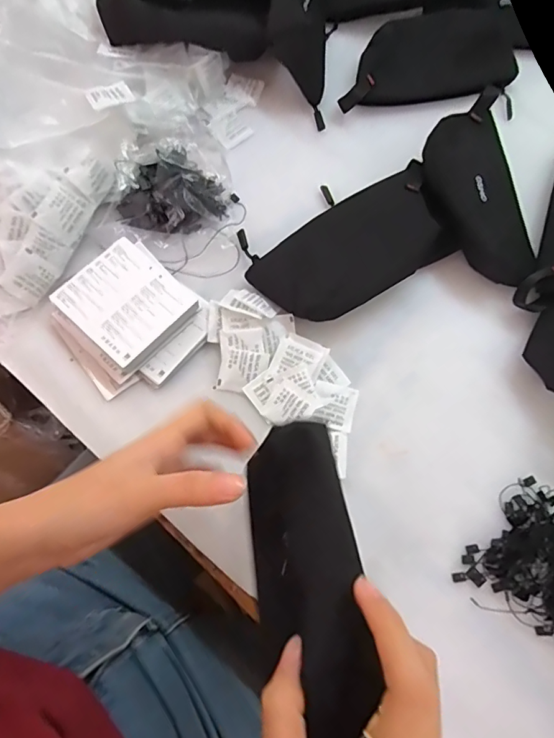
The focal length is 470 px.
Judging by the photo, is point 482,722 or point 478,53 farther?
point 478,53

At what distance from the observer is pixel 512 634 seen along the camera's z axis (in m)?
0.374

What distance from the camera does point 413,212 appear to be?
18.10 inches

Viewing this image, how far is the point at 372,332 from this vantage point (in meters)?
0.455

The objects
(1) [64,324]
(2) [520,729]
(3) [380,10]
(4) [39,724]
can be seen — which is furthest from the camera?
(3) [380,10]

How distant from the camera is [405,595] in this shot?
382 millimetres

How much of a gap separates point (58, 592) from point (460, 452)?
14.06 inches

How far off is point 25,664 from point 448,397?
383 mm

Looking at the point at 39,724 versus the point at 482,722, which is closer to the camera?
the point at 39,724

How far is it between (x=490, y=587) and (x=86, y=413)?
1.217 feet

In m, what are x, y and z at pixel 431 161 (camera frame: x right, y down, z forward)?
(0.157, -0.211, 0.481)

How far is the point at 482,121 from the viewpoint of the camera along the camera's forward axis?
1.639 feet

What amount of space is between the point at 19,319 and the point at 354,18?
0.546m

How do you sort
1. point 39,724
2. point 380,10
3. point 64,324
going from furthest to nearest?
1. point 380,10
2. point 64,324
3. point 39,724

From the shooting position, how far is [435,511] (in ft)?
1.318

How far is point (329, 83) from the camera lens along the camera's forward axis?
0.565m

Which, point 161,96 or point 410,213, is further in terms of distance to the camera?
point 161,96

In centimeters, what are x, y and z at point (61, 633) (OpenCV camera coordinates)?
(-15.8, 19.3, 34.8)

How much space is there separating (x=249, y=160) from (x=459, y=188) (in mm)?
226

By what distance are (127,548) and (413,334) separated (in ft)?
1.124

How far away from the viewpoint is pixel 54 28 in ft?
1.678

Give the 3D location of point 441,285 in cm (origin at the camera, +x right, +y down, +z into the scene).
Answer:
(16.5, -8.4, 47.5)

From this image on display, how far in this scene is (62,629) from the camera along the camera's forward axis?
1.150ft
